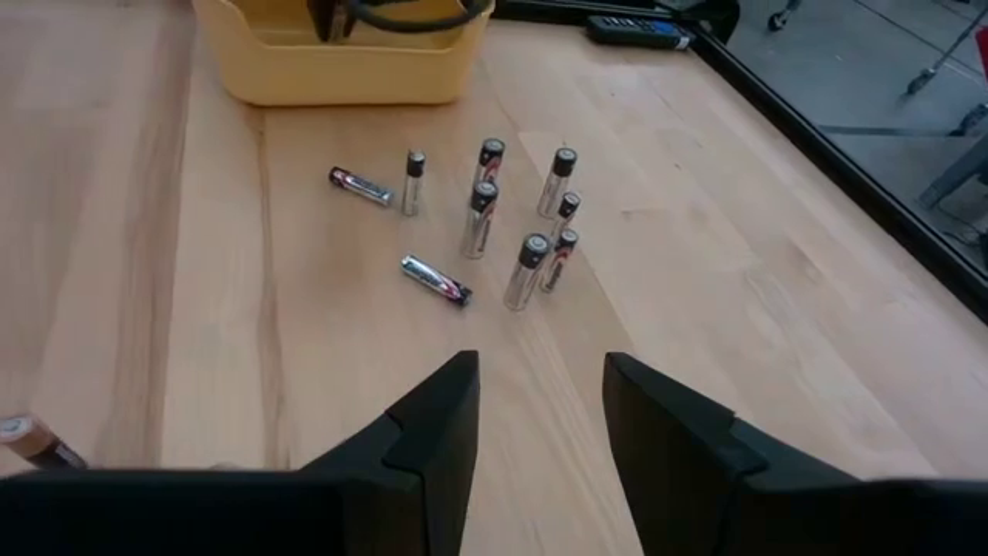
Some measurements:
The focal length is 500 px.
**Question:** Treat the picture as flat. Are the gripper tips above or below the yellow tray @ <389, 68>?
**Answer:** The gripper tips appear below the yellow tray @ <389, 68> in the picture.

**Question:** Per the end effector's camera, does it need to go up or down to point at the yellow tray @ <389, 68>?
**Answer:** For the jaws to point directly at the yellow tray, the camera frame direction is up.

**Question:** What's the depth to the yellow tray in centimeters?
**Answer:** The camera's distance to the yellow tray comes out to 35.7 cm.

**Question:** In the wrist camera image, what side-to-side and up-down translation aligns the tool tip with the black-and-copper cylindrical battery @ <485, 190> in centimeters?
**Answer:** Lining the jaws up with the black-and-copper cylindrical battery @ <485, 190> requires a translation of 1.8 cm left and 0.6 cm up.

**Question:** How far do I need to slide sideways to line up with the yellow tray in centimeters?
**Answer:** The lateral move that lines the hand up with the yellow tray is 8.9 cm left.

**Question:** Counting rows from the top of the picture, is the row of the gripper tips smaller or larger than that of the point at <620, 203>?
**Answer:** The row number is larger for the gripper tips.

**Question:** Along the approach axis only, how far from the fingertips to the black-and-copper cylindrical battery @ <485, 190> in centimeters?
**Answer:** Counting only the direction the gripper points, the black-and-copper cylindrical battery @ <485, 190> is ahead of the jaw tips by 17.5 cm.

